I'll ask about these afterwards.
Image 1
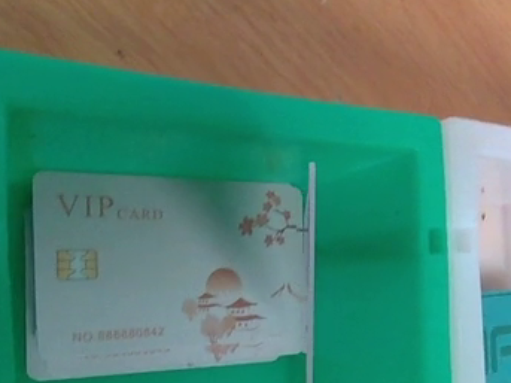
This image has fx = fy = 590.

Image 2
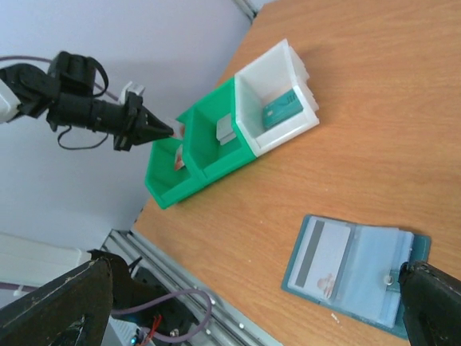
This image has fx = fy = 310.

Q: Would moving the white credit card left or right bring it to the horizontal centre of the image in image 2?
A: left
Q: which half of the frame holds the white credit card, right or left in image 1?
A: left
